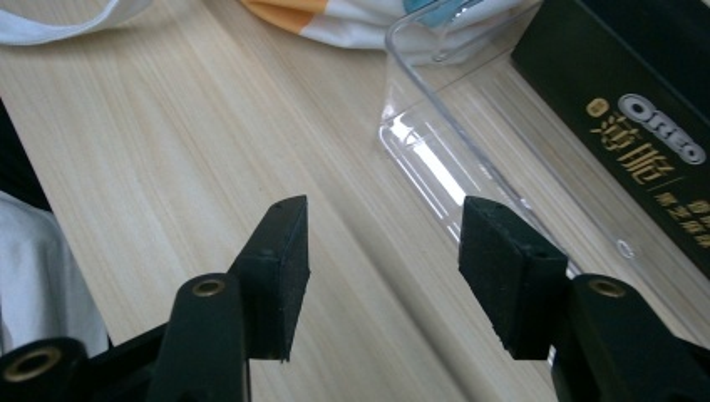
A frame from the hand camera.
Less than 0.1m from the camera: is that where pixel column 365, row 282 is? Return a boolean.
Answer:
false
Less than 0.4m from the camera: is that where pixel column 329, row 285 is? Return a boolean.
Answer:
true
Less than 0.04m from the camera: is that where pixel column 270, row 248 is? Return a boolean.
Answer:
false
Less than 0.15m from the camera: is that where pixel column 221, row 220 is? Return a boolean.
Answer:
false
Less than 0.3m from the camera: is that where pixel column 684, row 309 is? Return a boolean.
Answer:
true
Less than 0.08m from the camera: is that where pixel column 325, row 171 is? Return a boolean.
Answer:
false
